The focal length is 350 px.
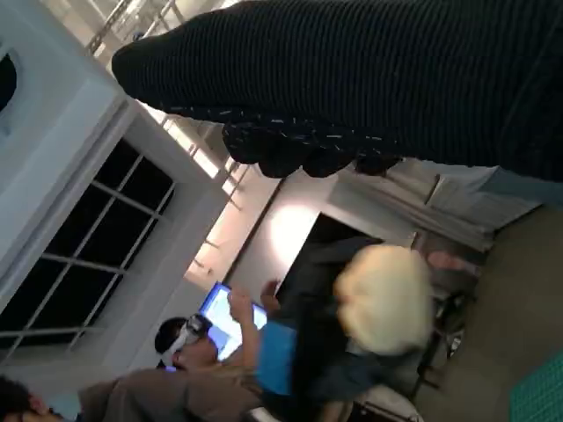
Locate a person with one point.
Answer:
(189,347)

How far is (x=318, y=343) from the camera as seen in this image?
0.655 feet

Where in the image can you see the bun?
(383, 300)

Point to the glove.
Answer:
[352, 79]
